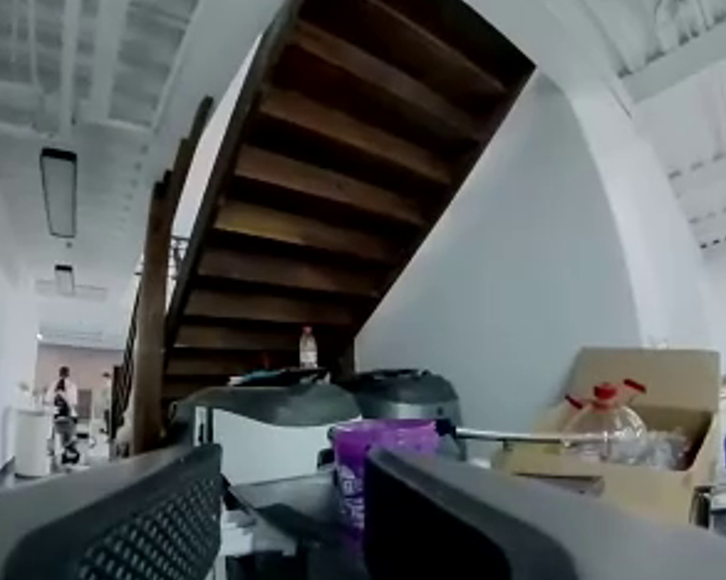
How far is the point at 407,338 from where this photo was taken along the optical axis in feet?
7.30

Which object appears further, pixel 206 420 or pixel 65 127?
pixel 65 127

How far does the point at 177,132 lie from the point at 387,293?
60.73 inches

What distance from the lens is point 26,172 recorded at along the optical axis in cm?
200.0

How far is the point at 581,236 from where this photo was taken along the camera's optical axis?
161.5 centimetres

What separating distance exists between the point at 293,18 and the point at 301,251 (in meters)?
1.17

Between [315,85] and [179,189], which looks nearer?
[315,85]

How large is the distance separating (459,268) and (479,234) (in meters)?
0.21

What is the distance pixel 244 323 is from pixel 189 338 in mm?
330

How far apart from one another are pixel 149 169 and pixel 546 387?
2426 mm

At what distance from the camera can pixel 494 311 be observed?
187.4 centimetres

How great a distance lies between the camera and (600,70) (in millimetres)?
1566

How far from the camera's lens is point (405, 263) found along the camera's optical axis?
2.24 meters

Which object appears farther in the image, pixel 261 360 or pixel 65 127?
pixel 261 360

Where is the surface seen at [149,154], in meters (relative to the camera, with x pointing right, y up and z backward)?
(-1.193, 0.773, -1.821)

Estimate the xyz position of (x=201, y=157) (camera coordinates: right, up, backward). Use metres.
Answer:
(-0.830, 0.700, -1.765)

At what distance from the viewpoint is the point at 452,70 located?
157.2 cm

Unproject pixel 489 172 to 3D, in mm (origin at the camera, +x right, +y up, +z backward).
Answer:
(680, 611, -1925)

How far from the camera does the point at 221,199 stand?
57.37 inches

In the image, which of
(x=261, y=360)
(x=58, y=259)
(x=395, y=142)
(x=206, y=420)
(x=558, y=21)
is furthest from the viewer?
(x=58, y=259)

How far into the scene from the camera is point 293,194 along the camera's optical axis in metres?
1.63

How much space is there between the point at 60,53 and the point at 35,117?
1.438 ft

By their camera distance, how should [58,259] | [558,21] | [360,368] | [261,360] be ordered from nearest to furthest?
[558,21] < [261,360] < [360,368] < [58,259]
